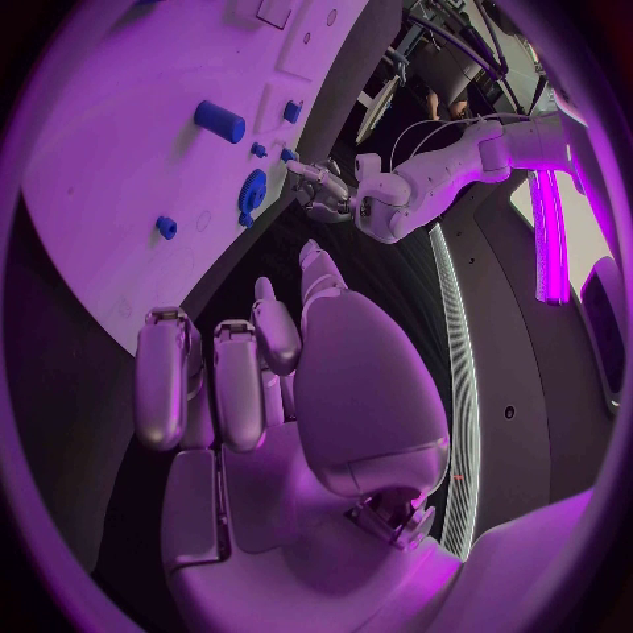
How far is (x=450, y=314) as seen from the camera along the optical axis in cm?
159.6

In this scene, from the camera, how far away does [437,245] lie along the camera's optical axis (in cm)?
232.4

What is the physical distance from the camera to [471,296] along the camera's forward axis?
145.4 centimetres

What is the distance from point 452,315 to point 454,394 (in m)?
0.736

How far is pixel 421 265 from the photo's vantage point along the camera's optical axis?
168.3cm

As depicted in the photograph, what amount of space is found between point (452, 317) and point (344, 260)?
4.925ft

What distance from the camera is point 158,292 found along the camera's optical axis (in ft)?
0.497

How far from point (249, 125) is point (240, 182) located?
0.070 metres

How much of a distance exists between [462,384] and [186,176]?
1.849 metres

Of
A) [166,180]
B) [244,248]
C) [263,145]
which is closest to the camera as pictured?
[166,180]

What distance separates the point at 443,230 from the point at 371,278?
8.335 feet

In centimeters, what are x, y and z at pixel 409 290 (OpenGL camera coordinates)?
(76.0, 16.2, -125.9)

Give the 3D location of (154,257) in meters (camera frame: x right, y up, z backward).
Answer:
(-0.143, 0.043, -0.122)

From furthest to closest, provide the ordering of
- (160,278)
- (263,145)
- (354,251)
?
(354,251) → (263,145) → (160,278)

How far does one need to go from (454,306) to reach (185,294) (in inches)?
88.60

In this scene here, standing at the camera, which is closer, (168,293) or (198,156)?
(198,156)

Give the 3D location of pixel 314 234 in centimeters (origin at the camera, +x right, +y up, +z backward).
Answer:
(1.4, 33.5, -86.4)

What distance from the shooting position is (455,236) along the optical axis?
205.9 cm

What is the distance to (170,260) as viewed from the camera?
0.150 meters

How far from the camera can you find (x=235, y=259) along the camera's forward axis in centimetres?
37.1

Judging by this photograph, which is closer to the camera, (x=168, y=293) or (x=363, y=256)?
(x=168, y=293)

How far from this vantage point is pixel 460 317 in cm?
148.0
